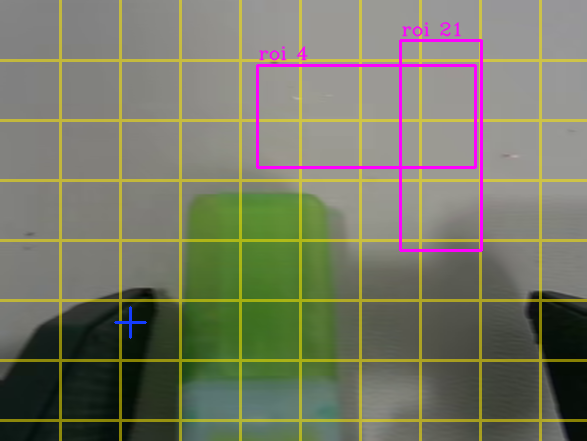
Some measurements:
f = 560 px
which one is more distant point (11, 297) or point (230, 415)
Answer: point (11, 297)
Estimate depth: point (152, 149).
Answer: approximately 11.2cm
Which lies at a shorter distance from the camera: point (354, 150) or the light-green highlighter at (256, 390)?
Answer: the light-green highlighter at (256, 390)
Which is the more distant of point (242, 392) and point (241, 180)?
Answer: point (241, 180)
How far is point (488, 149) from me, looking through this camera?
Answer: approximately 11.6cm
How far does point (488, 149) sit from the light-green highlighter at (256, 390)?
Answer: approximately 7.1cm
